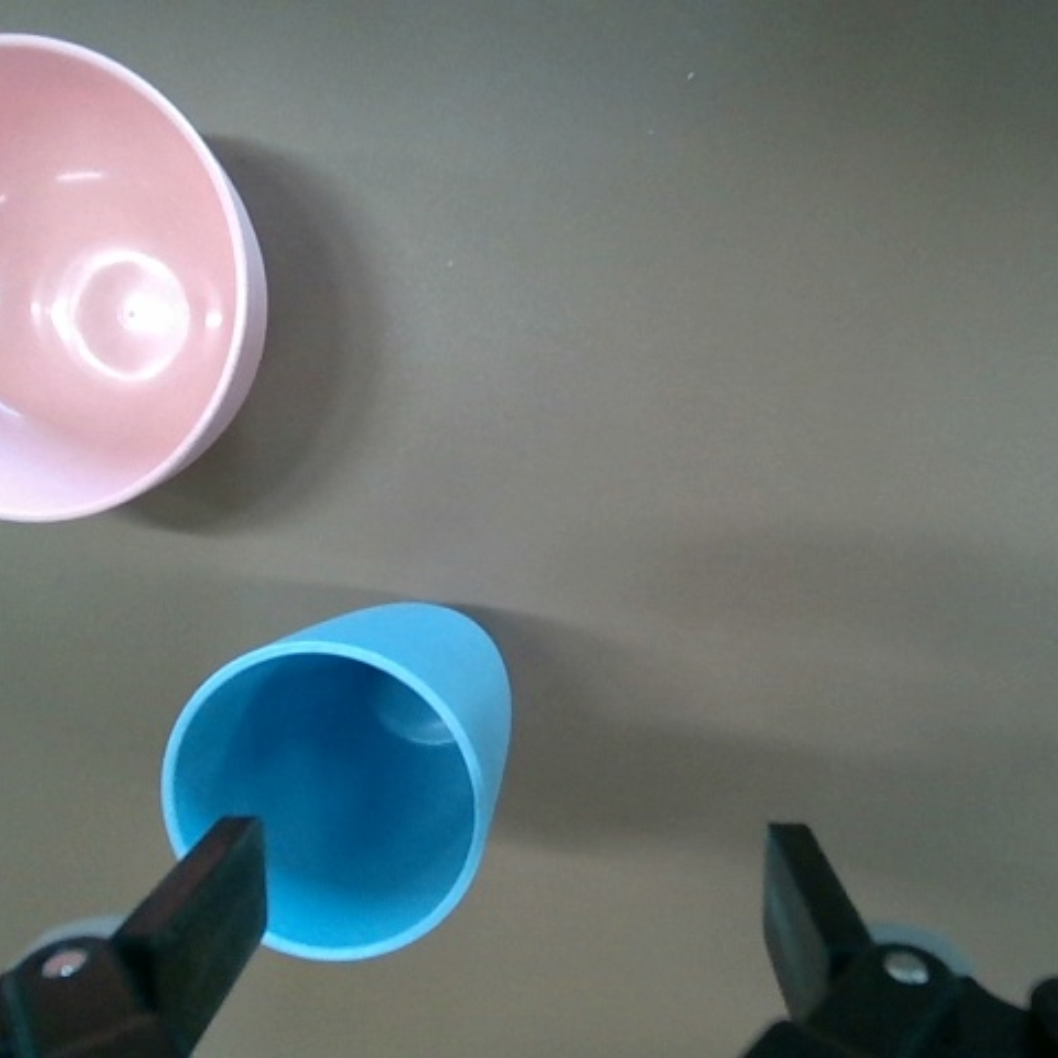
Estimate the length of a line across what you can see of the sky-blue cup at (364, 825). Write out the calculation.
Physical size: about 8.0 cm
Edge pixels: (291, 634), (409, 941)
Size in pixels = sqrt((409 - 291)^2 + (941 - 634)^2) = 329 px
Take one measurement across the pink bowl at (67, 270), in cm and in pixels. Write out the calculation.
Physical size: about 13.1 cm
Edge pixels: (67, 45), (67, 516)
Size in pixels = 516 - 45 = 471 px
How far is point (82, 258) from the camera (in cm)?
28.4
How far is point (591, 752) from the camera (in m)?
0.30
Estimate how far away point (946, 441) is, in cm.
28.3
